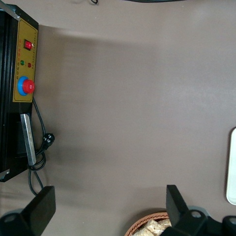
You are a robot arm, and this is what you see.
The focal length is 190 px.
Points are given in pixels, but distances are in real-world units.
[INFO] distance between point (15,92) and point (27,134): 0.11 m
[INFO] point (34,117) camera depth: 0.62 m
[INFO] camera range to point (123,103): 0.60 m
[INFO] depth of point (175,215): 0.11 m
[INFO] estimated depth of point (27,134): 0.54 m
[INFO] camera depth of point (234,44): 0.56 m
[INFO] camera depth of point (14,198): 0.66 m
